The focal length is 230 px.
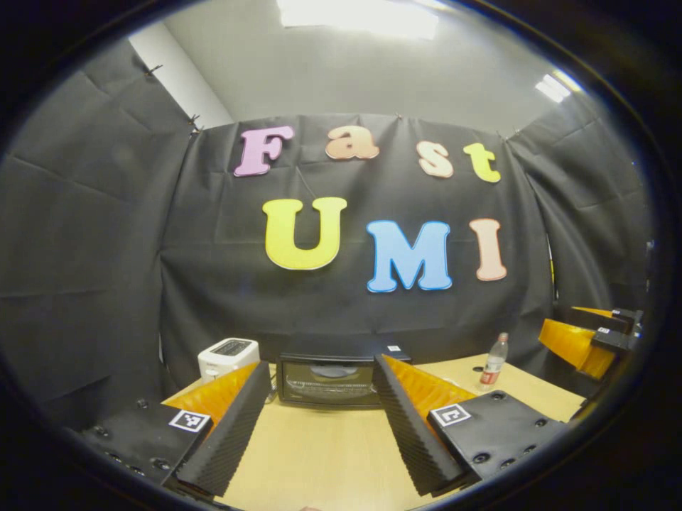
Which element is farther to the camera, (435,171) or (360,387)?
(435,171)

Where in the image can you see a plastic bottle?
(495, 360)

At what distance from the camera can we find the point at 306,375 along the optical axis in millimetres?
508

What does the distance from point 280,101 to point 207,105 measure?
0.778 m

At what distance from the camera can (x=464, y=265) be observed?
88.4 centimetres

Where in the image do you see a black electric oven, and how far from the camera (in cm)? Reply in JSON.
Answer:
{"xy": [327, 380], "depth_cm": 50.4}

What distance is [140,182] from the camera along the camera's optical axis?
65.8 centimetres

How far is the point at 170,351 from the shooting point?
0.776 metres

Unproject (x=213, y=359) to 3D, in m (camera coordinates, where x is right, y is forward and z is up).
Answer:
(-0.334, 0.478, -0.320)

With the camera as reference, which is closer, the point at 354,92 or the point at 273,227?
the point at 273,227

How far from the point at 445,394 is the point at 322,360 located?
479 millimetres

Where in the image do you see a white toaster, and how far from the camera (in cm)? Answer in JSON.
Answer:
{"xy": [228, 356], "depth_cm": 50.8}

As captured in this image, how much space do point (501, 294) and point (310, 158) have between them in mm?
1159

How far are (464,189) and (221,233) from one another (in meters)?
1.169

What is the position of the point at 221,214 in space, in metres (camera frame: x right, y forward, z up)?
(-0.544, 0.923, 0.218)

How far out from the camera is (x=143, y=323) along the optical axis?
0.609 meters

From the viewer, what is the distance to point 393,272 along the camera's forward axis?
889 millimetres

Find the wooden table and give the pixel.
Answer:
[321, 454]

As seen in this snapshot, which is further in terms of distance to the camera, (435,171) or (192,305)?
(435,171)

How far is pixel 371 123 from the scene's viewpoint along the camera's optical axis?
3.470ft

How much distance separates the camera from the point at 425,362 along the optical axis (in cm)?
81.1
